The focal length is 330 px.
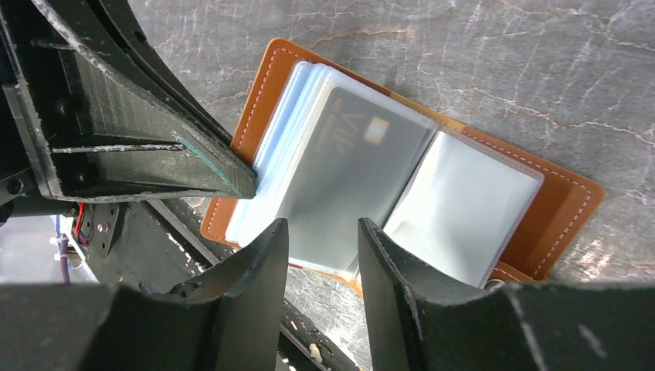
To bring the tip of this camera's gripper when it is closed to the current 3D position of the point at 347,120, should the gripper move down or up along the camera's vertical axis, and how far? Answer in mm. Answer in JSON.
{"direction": "up", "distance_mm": 45}

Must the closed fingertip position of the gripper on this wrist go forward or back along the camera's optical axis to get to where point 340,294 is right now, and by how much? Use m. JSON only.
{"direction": "forward", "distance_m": 0.044}

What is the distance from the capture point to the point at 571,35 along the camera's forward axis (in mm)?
133

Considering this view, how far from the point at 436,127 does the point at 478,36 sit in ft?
0.15

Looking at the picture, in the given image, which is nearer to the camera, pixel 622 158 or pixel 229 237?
pixel 622 158

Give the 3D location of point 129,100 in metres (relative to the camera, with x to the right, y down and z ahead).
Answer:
(-0.079, -0.035, 0.133)

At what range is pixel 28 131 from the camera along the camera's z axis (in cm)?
12.6

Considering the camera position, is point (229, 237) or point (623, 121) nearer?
point (623, 121)

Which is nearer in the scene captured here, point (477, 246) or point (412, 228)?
point (477, 246)

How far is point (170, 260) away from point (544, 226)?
0.899ft

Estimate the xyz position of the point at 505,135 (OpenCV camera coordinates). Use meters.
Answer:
(0.079, -0.023, 0.146)

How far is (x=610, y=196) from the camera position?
0.13 meters

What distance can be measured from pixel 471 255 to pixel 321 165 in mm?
72

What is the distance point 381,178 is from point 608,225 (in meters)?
0.09

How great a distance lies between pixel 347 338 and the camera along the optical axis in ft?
0.63

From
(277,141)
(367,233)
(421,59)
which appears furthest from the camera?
(421,59)

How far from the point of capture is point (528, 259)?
0.14 metres

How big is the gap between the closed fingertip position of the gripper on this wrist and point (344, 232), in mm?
19

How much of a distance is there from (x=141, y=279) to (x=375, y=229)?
0.885ft

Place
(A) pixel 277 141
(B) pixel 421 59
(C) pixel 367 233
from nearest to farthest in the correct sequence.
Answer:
1. (C) pixel 367 233
2. (A) pixel 277 141
3. (B) pixel 421 59

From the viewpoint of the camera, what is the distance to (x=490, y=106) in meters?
0.15

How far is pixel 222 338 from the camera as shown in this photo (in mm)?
52

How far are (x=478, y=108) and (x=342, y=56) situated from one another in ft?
0.27

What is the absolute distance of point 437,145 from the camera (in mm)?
150

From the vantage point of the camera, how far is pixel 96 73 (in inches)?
5.06

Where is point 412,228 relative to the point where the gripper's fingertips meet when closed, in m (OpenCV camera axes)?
(0.042, 0.002, 0.006)

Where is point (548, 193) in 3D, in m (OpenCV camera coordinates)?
(0.089, 0.003, 0.132)
